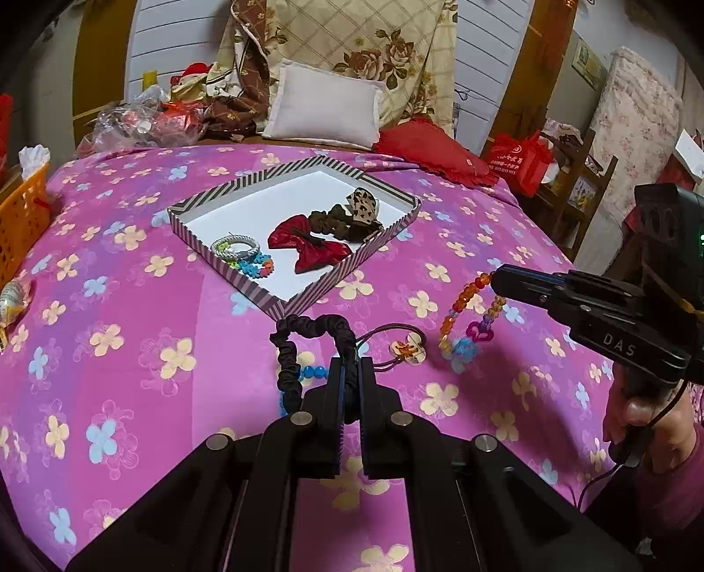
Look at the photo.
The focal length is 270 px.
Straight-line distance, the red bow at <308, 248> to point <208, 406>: 19.9 centimetres.
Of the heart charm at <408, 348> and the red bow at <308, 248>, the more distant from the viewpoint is the red bow.
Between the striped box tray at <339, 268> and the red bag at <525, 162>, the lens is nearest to the striped box tray.
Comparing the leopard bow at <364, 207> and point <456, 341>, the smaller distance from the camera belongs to point <456, 341>.
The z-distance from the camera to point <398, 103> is 90.5 centimetres.
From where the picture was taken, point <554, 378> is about 26.8 centimetres away.
